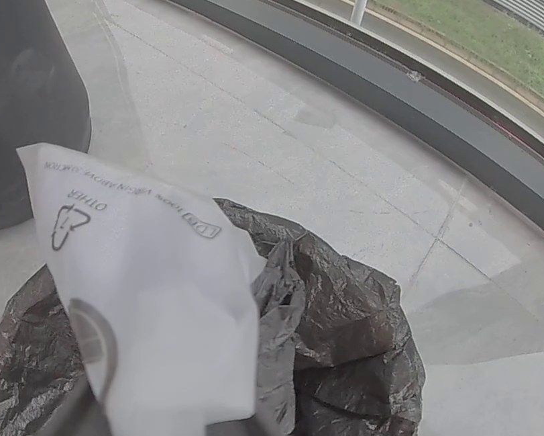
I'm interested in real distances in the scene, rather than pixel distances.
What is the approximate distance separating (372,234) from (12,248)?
48.0 centimetres

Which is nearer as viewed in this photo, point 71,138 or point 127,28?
point 71,138

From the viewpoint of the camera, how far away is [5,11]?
0.685ft

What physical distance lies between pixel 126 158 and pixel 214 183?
138mm

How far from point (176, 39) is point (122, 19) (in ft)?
0.464

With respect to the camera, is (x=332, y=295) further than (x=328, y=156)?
No

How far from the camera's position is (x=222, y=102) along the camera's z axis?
526 millimetres

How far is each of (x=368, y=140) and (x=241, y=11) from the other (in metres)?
0.304

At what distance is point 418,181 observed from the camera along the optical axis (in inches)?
20.10

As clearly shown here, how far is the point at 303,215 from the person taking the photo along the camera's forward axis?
1.559 feet

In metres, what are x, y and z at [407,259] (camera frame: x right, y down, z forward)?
(0.175, 0.056, 0.469)

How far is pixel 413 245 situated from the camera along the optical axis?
476mm

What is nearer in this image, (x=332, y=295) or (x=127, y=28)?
(x=332, y=295)

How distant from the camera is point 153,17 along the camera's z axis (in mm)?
588

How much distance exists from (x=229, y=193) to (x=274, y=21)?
1.014ft

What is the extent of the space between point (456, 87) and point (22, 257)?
673 millimetres

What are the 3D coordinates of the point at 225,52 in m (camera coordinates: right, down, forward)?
(-0.069, -0.283, 0.565)

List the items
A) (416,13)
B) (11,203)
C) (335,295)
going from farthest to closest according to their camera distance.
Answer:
(416,13)
(11,203)
(335,295)

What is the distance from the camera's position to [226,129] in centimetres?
50.8

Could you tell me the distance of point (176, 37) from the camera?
1.871ft

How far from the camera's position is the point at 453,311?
45.1 centimetres

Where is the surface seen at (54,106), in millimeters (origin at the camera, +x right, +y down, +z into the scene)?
(-244, -123, 331)

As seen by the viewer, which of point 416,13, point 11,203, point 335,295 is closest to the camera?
point 335,295
